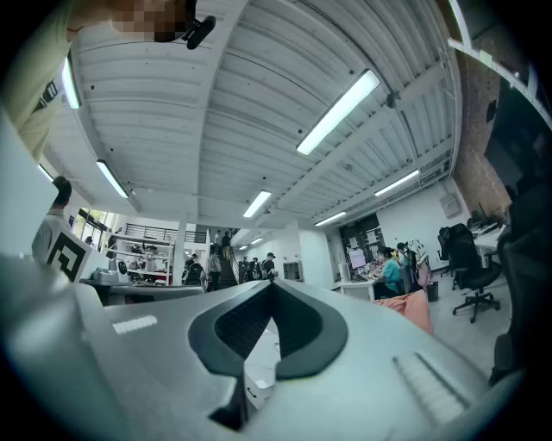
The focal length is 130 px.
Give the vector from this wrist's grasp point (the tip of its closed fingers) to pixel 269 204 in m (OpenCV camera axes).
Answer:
(-0.101, -0.379, 3.595)

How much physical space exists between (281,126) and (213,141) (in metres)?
1.014

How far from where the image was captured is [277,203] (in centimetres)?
350.9

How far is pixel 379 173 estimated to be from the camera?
261.8 cm

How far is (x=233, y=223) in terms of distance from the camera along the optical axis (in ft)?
14.447

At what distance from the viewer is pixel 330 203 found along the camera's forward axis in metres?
3.928

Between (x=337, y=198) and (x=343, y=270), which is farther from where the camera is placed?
(x=337, y=198)

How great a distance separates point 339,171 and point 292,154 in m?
1.193

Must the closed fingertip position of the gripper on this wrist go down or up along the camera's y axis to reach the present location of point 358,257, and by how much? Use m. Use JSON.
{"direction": "down", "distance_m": 0.770}

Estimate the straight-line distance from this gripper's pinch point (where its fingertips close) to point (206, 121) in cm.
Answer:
200.9

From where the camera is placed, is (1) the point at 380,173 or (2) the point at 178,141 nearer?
(2) the point at 178,141

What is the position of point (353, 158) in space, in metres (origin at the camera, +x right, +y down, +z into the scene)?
(1.555, -1.114, 2.208)

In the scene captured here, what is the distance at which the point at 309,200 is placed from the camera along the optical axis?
11.860 feet

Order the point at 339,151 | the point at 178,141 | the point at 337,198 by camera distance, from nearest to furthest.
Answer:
1. the point at 178,141
2. the point at 339,151
3. the point at 337,198

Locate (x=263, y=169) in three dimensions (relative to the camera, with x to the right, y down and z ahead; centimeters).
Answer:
(-18.4, -88.0, 238.0)

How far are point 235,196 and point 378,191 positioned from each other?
3.572 metres

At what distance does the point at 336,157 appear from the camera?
1.997 m

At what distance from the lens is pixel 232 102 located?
121.2 centimetres

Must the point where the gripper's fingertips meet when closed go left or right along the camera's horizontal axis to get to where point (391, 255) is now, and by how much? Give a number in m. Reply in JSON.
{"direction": "right", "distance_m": 1.986}

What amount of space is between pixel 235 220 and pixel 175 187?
230.3 centimetres

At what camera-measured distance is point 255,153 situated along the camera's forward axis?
2020 millimetres

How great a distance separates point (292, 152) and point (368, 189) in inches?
102.35

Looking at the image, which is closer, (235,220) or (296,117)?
(296,117)

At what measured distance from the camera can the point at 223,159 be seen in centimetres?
205.2

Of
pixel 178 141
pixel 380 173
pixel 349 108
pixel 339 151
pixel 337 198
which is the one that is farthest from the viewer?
pixel 337 198

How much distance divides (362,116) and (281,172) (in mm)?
1676

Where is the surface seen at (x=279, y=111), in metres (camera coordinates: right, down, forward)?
(0.072, -1.314, 1.391)
